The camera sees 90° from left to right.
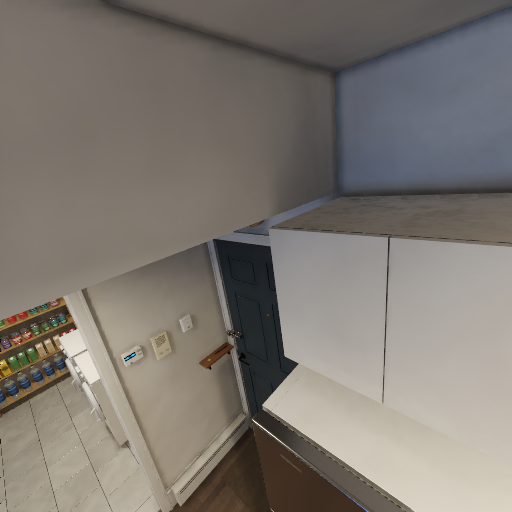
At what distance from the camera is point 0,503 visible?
2.257 metres

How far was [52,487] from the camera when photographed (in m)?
2.320

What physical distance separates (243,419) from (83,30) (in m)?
2.848

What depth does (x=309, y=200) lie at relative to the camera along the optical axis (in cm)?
97.2

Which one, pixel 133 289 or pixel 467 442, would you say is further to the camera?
pixel 133 289

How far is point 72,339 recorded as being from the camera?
303.5 cm

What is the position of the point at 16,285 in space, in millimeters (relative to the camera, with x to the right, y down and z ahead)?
(-369, 45, 390)

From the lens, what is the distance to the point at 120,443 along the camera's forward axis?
2.577 metres

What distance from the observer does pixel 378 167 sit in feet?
3.264

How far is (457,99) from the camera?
0.783 m

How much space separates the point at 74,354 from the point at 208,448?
1747 mm

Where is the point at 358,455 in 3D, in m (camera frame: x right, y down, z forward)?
(0.286, 0.556, 0.705)

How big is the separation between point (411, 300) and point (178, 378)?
1.869 metres

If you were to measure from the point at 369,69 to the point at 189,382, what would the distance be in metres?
2.231

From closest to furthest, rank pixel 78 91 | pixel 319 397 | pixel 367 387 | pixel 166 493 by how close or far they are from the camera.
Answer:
pixel 78 91
pixel 367 387
pixel 319 397
pixel 166 493

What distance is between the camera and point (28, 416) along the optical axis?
3115mm

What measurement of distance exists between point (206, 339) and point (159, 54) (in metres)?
1.950

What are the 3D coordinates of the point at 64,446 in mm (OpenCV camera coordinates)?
(-2027, 2017, 2679)

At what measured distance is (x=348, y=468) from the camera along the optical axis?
0.692 metres

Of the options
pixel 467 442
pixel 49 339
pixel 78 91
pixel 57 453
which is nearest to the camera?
pixel 78 91

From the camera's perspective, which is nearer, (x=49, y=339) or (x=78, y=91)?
(x=78, y=91)

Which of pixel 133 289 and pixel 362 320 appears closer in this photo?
pixel 362 320

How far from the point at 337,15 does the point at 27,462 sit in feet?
13.642
